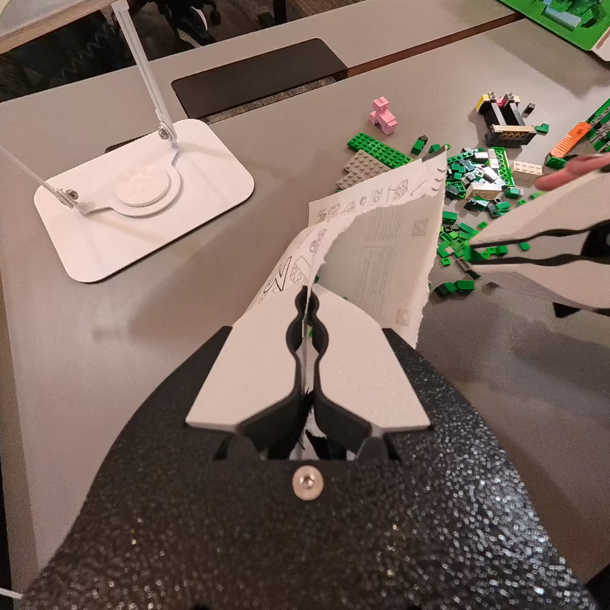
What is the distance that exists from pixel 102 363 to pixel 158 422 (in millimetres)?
234

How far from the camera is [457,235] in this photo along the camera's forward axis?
285mm

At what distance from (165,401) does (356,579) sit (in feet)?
0.18

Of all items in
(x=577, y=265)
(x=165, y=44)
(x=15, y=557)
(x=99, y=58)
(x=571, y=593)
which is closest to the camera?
(x=571, y=593)

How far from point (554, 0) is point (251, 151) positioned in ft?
1.80

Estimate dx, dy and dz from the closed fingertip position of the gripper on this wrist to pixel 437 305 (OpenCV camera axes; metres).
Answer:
(0.135, 0.010, 0.116)

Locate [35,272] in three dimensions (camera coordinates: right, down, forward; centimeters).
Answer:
(-28.7, -3.5, 27.2)

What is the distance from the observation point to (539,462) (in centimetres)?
21.1

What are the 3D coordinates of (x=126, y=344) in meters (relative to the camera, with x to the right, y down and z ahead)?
(-0.171, 0.038, 0.245)

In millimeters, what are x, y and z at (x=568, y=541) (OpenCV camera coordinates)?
(198, 178, 193)

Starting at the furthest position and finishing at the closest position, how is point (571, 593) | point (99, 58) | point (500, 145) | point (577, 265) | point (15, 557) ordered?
point (99, 58) → point (500, 145) → point (15, 557) → point (577, 265) → point (571, 593)

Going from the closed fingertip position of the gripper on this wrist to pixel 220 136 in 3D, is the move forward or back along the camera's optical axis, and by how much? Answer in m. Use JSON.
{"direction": "forward", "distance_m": 0.201}

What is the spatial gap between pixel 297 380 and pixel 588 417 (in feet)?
0.98

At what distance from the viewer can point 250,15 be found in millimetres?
1747

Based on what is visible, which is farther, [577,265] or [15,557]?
[15,557]

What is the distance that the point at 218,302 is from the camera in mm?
261

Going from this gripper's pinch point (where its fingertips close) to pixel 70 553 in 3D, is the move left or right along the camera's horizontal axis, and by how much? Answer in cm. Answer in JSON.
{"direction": "left", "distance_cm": 4.1}

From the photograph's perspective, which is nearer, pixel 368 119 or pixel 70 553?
pixel 70 553

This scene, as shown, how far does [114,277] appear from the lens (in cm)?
27.1

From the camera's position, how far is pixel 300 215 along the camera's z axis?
0.984 feet

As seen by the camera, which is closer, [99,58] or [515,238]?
[515,238]

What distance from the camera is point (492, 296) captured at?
10.37 inches

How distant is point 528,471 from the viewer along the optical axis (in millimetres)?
209

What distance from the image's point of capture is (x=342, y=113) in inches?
14.21

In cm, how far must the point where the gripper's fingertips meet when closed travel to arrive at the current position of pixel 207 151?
29.3

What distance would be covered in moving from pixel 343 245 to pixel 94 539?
13.8cm

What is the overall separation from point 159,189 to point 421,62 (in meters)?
0.44
